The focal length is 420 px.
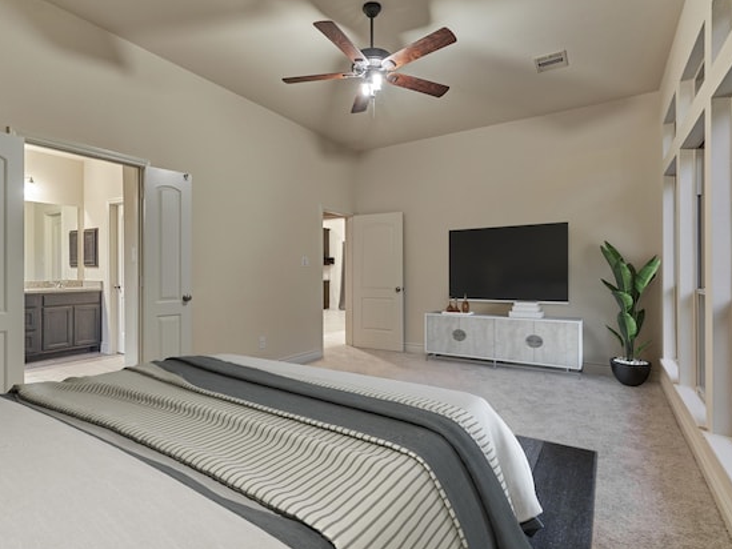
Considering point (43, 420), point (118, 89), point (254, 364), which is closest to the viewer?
point (43, 420)

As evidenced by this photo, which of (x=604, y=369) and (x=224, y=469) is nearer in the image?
(x=224, y=469)

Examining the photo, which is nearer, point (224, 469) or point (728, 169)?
point (224, 469)

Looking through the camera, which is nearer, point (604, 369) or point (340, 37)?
point (340, 37)

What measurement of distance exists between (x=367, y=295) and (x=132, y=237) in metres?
3.02

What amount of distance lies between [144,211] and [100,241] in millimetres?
2839

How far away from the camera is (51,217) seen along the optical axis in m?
5.43

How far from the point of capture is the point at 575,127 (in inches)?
180

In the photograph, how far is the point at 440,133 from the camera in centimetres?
528

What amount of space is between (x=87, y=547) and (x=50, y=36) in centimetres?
333

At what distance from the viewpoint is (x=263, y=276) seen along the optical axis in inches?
172

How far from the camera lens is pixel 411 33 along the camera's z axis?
10.1ft

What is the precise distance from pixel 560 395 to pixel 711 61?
8.48 ft

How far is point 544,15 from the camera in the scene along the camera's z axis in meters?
2.90

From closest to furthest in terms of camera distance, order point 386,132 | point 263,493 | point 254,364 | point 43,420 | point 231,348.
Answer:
point 263,493
point 43,420
point 254,364
point 231,348
point 386,132

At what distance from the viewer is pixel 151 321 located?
3255mm

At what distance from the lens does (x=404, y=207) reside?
566 centimetres

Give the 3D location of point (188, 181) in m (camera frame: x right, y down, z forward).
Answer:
(-1.51, -0.79, 3.53)

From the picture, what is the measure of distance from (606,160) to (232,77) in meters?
3.79

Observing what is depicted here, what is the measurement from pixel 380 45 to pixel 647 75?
7.98 feet

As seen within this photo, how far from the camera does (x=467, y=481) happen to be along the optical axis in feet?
3.57

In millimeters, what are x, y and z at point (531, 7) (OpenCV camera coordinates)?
(1089, -1768, 2806)

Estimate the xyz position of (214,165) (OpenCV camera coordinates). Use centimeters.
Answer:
(-142, -101, 386)
